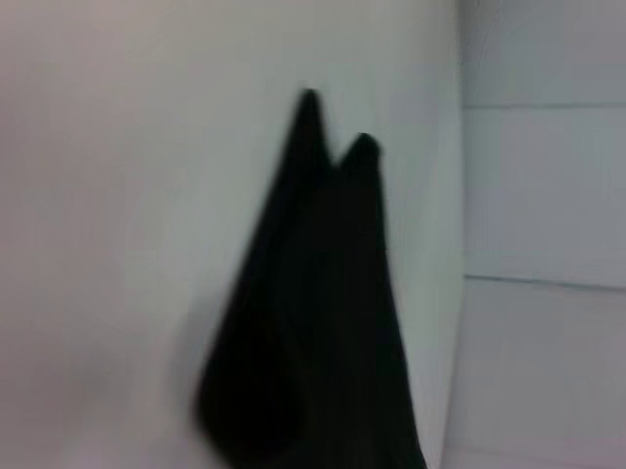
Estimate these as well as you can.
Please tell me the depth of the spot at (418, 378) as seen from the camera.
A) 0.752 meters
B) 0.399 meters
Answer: A)
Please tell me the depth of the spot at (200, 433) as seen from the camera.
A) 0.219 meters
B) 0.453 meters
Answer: A)
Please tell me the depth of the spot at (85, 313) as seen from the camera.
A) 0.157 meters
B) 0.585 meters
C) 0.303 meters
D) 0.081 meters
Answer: A)
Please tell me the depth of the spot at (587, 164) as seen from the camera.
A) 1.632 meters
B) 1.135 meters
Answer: B)
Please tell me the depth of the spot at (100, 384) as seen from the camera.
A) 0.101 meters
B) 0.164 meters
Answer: B)
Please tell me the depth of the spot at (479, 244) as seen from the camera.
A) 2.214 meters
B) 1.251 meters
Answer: B)
